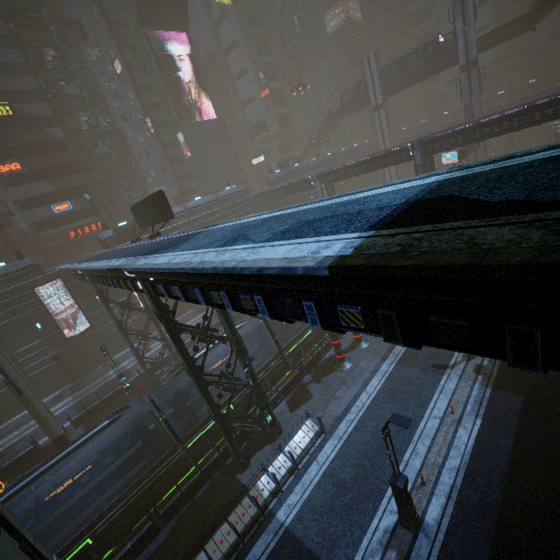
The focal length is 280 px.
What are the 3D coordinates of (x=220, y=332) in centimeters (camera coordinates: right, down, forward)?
(-614, 534, 2870)

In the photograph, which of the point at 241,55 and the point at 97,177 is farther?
the point at 241,55

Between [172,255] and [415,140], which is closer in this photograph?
[172,255]

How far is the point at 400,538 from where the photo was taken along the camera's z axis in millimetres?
10203

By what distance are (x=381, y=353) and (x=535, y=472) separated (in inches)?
373

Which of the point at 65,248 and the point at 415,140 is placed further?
the point at 65,248

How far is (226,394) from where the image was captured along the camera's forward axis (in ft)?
59.6

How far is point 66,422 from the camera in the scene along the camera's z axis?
24594mm

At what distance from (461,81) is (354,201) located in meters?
51.9

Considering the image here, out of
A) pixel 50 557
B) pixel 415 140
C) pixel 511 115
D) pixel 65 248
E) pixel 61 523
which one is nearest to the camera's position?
pixel 50 557

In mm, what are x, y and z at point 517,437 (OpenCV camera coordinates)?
(10161, 6718, 11977)

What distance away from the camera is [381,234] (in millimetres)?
3438

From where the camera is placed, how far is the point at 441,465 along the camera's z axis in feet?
39.3

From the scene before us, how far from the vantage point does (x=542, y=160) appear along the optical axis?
412cm

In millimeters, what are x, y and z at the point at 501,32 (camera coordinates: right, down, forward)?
(29955, -33381, 37812)

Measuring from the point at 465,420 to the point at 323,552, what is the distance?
27.9ft

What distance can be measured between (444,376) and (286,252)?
53.0 feet

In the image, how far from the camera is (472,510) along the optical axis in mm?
10273

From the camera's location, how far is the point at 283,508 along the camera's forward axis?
489 inches

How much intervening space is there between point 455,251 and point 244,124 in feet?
286

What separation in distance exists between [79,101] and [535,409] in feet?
200

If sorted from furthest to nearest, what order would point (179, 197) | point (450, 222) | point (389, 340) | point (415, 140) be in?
point (179, 197)
point (415, 140)
point (389, 340)
point (450, 222)

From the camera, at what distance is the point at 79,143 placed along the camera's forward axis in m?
40.5
